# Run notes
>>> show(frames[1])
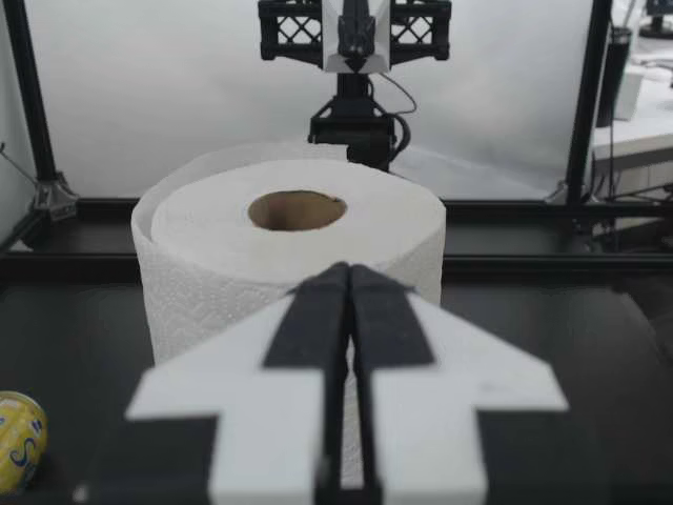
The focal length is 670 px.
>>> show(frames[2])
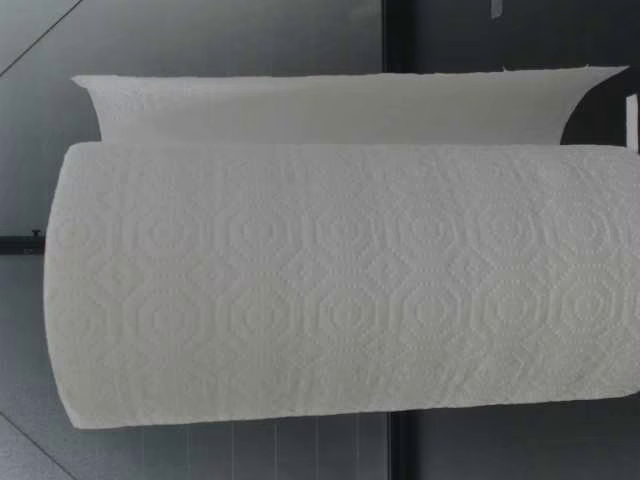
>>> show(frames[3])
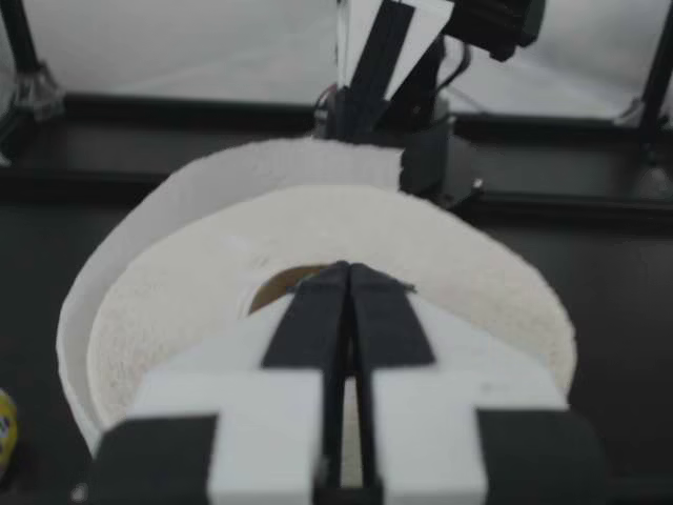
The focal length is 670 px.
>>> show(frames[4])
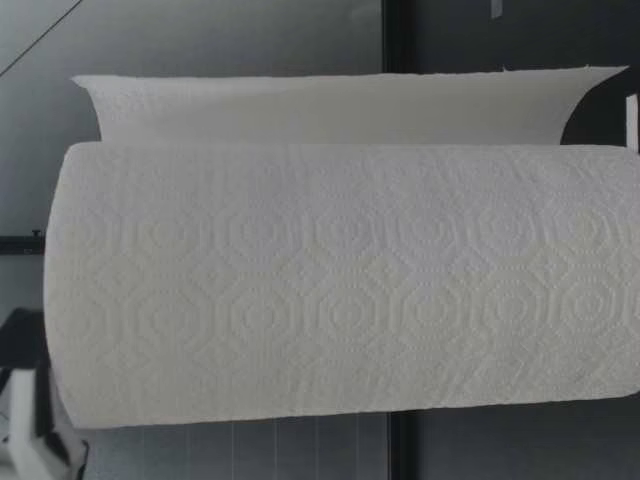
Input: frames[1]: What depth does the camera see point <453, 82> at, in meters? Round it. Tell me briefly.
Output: 0.85m, roughly.
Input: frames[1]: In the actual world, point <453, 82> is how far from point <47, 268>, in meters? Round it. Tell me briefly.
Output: Somewhere around 0.52m.
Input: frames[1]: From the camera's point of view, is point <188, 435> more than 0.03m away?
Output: yes
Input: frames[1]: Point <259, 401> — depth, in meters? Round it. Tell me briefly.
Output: I'd estimate 0.07m.
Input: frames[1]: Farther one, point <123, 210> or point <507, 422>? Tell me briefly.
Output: That would be point <123, 210>.
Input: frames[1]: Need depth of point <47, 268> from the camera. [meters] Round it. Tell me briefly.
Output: The depth is 0.70m.
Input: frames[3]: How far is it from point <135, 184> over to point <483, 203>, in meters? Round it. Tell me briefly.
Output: ~0.33m
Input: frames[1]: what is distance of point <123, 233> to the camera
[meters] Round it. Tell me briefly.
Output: The depth is 0.81m.
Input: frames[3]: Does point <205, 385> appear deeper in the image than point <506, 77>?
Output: no
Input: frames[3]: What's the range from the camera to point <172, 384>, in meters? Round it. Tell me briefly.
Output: Somewhere near 0.07m.
